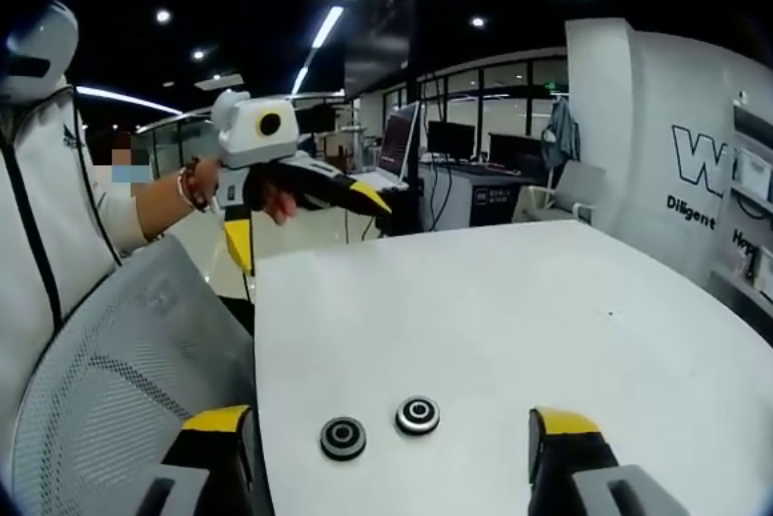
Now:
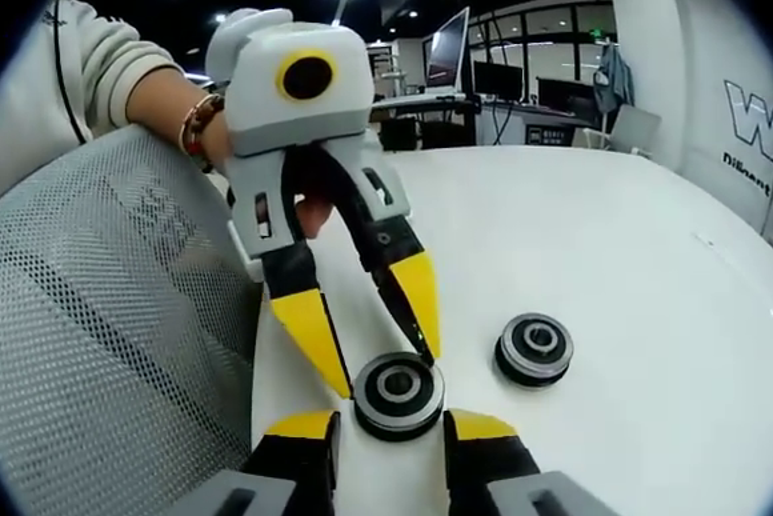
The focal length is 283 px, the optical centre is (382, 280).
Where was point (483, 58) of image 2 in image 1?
[438, 115]
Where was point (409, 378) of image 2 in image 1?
[347, 430]
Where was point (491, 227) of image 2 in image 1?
[408, 326]
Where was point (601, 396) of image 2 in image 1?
[461, 441]
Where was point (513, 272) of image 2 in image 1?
[417, 364]
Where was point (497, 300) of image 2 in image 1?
[403, 384]
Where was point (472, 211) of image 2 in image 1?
[397, 312]
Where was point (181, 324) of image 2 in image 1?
[210, 398]
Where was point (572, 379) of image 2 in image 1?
[443, 431]
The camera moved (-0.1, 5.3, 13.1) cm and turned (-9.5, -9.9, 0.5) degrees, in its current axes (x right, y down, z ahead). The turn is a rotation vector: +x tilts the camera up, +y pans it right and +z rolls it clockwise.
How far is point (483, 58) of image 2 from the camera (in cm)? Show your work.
Same point in image 1: (438, 115)
Lens distortion: too large to triangulate
Depth by eye ~ 299.9 cm
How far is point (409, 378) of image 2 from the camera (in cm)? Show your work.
Same point in image 1: (347, 430)
Lens distortion: too large to triangulate
Depth by eye ~ 12.5 cm
